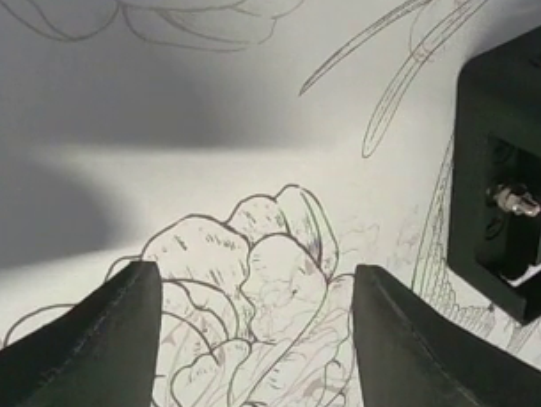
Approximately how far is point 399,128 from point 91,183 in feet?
0.295

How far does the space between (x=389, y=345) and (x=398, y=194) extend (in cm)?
10.8

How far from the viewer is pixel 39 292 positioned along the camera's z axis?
0.501 ft

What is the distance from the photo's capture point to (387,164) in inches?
7.85

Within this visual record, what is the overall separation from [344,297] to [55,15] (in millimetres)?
130

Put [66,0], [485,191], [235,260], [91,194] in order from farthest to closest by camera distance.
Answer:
[485,191] → [235,260] → [91,194] → [66,0]

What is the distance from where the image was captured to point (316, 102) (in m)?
0.172

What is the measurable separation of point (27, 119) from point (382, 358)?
0.257 ft

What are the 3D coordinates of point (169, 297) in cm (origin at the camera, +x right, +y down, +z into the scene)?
(-2.6, 2.4, 17.6)

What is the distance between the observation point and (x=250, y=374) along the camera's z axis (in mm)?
211

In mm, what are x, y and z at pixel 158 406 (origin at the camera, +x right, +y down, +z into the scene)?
(-31, 56, 195)

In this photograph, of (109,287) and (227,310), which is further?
(227,310)

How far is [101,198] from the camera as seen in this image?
0.492 ft

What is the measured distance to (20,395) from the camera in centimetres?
7.7

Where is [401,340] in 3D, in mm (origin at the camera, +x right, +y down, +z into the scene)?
(19, 19, 99)

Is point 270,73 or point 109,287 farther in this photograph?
point 270,73

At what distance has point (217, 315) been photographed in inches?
7.47

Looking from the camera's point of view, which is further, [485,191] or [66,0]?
[485,191]

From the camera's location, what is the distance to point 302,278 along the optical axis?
0.203m

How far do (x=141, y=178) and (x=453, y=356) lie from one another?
0.085 meters

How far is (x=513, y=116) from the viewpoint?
186 mm

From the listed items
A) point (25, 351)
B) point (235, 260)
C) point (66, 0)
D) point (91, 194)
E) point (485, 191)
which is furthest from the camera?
point (485, 191)
